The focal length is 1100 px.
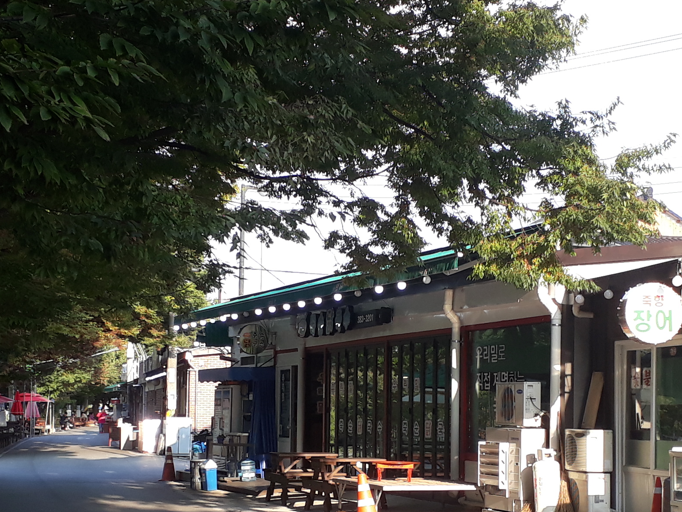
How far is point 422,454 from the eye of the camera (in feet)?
68.8

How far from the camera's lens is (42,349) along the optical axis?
30.9 meters

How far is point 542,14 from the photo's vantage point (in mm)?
13297

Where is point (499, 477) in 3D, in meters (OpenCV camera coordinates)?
(2.36, 3.32, 16.35)

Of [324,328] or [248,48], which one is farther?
[324,328]

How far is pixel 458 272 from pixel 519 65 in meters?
6.82

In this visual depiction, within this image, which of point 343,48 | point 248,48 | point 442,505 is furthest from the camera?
point 442,505

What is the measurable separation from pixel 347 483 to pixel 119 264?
7.70 meters

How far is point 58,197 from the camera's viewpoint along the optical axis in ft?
24.1

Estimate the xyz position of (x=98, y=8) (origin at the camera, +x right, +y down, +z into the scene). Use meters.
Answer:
(-1.39, -1.40, 6.40)

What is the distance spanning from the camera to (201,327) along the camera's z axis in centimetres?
3047

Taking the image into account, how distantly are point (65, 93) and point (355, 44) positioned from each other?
15.5 ft

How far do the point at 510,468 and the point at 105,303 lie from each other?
6672 millimetres

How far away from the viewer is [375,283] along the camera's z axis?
18.1 meters

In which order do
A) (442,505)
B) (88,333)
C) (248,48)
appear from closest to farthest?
(248,48) < (442,505) < (88,333)

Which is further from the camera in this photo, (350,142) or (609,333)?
(609,333)

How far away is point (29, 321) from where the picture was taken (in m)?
16.1

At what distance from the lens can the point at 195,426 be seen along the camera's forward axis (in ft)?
135

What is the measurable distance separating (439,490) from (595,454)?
9.20ft

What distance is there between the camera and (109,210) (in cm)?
802

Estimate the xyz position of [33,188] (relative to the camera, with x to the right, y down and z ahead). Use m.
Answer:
(-1.94, -0.42, 6.99)

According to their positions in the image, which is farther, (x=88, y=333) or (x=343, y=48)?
(x=88, y=333)

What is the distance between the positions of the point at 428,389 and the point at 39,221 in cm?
1427
